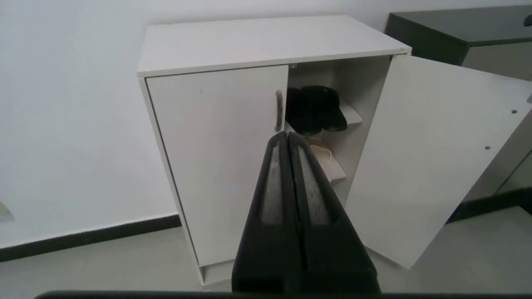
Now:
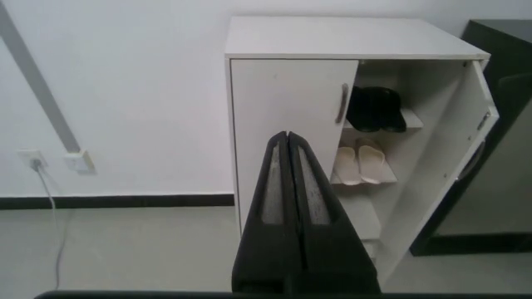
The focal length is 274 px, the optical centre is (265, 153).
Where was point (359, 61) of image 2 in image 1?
[289, 65]
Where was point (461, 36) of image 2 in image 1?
[385, 30]
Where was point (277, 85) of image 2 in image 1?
[205, 99]
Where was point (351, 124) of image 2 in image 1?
[292, 128]
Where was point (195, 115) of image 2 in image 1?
[126, 136]
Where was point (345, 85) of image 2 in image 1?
[279, 92]
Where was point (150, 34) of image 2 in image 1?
[52, 52]
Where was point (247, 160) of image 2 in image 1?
[187, 183]
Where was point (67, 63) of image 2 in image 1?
out of view
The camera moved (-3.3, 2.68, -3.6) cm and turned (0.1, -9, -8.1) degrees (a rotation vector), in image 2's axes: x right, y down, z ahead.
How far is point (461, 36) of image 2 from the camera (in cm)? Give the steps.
Match in image 1: (385, 30)
Lens distortion: small
Without the rotation = (385, 30) rotated by (-0.1, 9, 8.1) degrees = (459, 42)
Disparity in y = 42 − 36 = 6 px, too small to triangulate
Estimated depth ≈ 67.5 cm
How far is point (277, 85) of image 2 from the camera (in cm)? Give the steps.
Match in image 1: (205, 99)
Lens distortion: small
Without the rotation = (205, 99) rotated by (-0.1, 9, 8.1) degrees = (257, 96)
Disparity in x = 257 − 277 = -20 px
Pixels from centre = 257 − 265 = -8 px
Depth = (focal length × move right − pixels from centre × move ahead) / disparity = (274 × (-3.3) − (-8) × (-3.6)) / (-20) = (-904.2 − 28.8) / (-20) = -933 / (-20) = 46.6 cm
